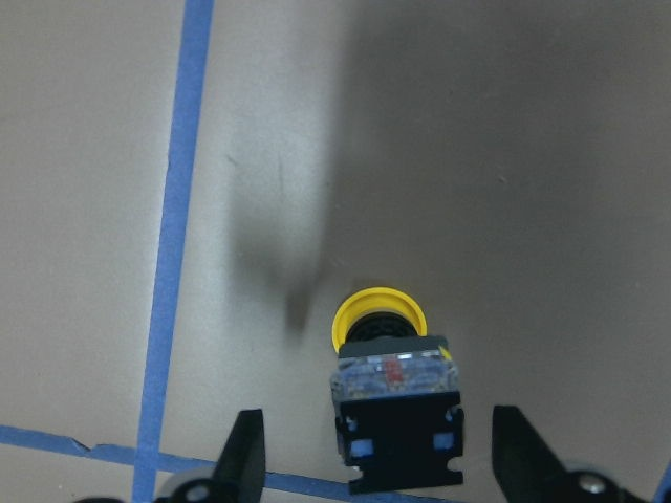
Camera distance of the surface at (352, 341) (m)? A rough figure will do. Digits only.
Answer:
0.18
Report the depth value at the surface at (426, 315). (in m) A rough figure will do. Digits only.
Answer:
0.21
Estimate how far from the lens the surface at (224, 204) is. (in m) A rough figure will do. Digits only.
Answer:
0.19
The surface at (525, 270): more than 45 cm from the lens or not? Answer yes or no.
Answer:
No.
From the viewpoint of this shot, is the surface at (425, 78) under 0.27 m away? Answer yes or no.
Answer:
Yes.
